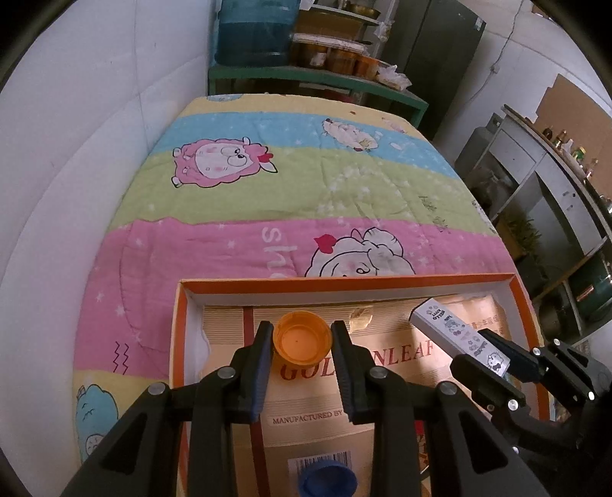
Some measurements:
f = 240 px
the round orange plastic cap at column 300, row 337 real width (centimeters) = 3
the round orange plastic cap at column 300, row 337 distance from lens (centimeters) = 12
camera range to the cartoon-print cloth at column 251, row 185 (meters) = 0.21
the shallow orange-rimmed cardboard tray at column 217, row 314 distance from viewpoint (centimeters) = 14
